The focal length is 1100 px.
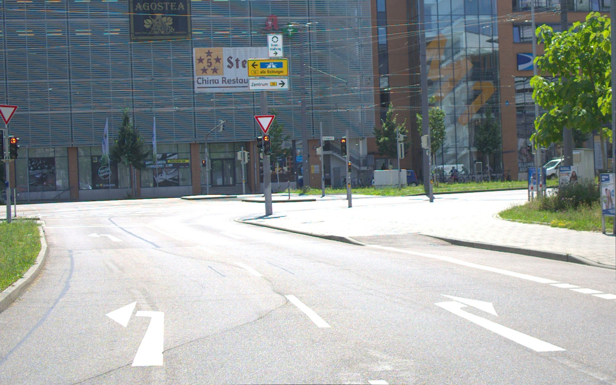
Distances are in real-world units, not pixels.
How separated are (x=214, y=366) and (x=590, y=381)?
2970mm

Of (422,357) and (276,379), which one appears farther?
(422,357)

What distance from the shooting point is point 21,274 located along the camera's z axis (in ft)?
51.5

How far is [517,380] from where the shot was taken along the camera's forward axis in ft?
26.8

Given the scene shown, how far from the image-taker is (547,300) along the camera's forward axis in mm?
13271

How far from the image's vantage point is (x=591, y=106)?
3497 cm

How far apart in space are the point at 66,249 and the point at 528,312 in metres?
15.3

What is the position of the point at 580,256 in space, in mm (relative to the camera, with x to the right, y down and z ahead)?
(4705, 1161, 18866)

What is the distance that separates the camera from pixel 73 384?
27.4 ft

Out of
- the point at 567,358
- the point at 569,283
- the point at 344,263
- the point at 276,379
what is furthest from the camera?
the point at 344,263

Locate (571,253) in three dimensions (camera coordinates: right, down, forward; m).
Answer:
(4.74, 1.15, 19.60)

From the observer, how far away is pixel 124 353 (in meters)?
9.78

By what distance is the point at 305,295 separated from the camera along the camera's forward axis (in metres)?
14.4

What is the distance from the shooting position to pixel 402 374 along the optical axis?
843 cm

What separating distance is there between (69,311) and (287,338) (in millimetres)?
3708

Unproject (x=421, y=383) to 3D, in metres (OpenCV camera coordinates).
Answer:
(0.86, 1.44, 8.18)

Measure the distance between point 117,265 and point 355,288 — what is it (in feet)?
21.6

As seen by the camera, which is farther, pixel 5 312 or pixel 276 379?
pixel 5 312

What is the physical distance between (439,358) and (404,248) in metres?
14.9

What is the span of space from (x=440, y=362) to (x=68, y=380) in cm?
299

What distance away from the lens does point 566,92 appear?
33.0 m

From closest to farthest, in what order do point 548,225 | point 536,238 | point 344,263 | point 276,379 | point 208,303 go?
point 276,379
point 208,303
point 344,263
point 536,238
point 548,225

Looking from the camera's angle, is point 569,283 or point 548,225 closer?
point 569,283
